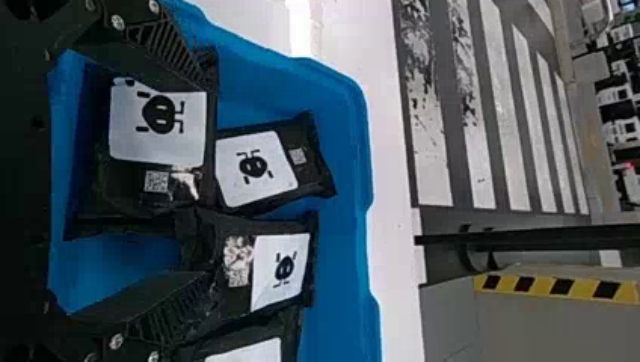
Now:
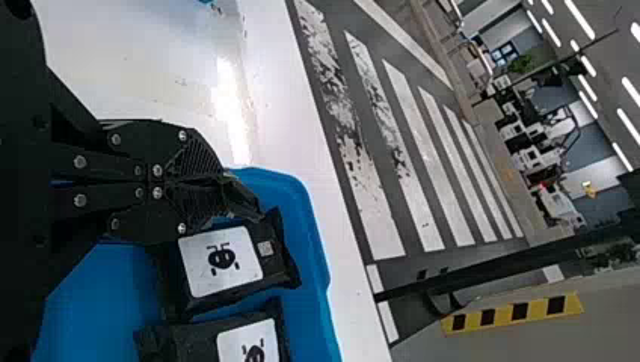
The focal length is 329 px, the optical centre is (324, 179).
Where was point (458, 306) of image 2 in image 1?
[494, 267]
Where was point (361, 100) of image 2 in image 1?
[441, 32]
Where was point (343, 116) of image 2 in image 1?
[417, 48]
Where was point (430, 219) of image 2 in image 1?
[488, 175]
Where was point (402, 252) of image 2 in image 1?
[449, 203]
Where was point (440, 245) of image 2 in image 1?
[491, 204]
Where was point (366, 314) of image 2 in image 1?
[403, 247]
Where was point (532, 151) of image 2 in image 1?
[631, 123]
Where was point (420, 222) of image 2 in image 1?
[476, 176]
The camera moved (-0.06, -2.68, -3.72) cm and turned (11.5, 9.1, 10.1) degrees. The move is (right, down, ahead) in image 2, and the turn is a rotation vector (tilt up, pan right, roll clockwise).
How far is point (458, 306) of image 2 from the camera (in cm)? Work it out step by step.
In image 1: (494, 267)
Lens distortion: small
Without the rotation = (494, 267) rotated by (-11.5, -9.1, -10.1) degrees = (459, 306)
Disparity in x = 459 - 458 = 1 px, too small to triangulate
Estimated depth: about 238.5 cm
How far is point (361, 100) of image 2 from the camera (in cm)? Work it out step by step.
In image 1: (441, 32)
Lens distortion: small
Without the rotation = (441, 32) rotated by (-11.5, -9.1, -10.1) degrees = (360, 97)
Disparity in y = 97 - 100 = -3 px, too small to triangulate
Estimated depth: about 283.3 cm
